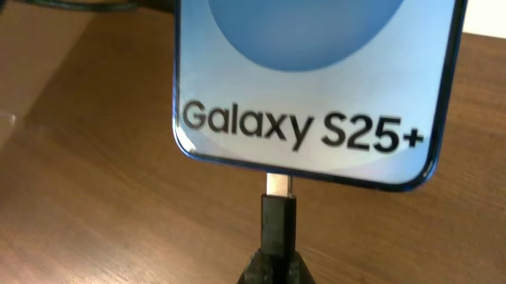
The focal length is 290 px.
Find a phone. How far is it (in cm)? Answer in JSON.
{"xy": [313, 78], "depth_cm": 7.1}
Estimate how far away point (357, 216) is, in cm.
38.3
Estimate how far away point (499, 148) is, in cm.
36.5
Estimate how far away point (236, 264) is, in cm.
40.3
